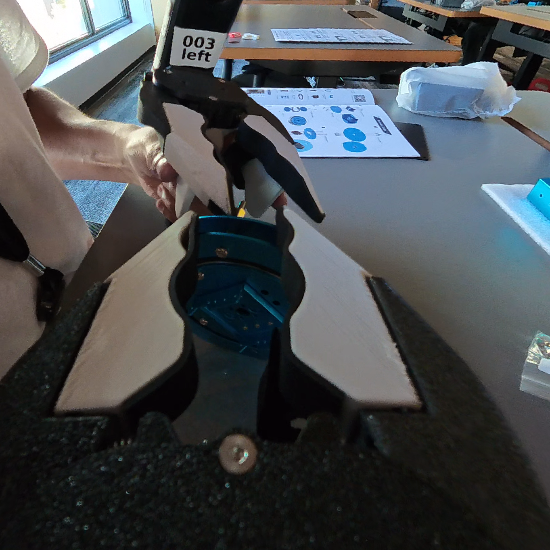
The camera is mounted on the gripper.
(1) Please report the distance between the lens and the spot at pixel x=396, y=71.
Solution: 1.03 meters
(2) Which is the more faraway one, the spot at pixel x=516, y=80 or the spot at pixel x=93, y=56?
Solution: the spot at pixel x=93, y=56
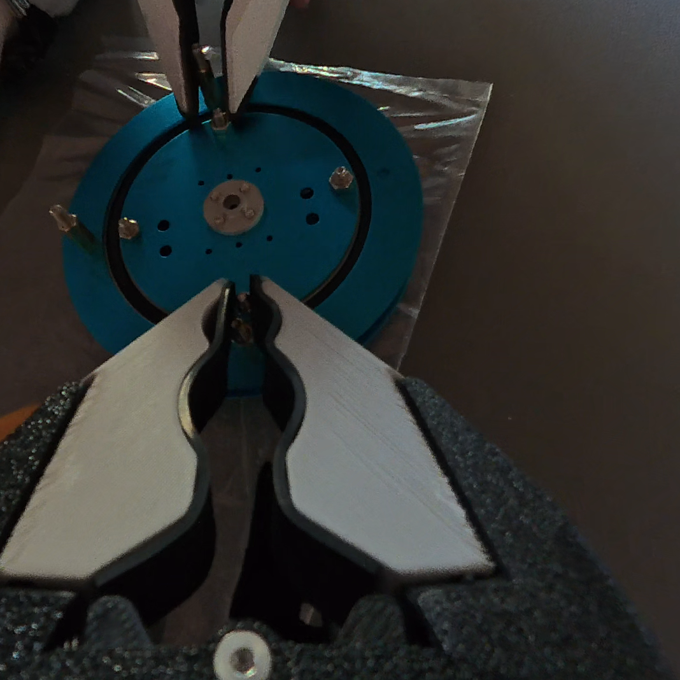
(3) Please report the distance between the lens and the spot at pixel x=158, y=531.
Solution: 0.07 meters
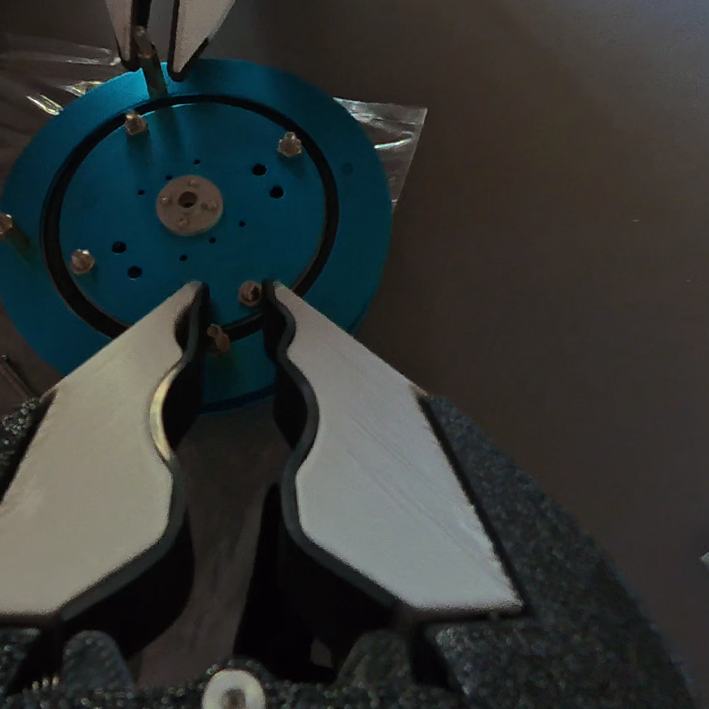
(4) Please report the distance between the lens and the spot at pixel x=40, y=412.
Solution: 0.08 meters
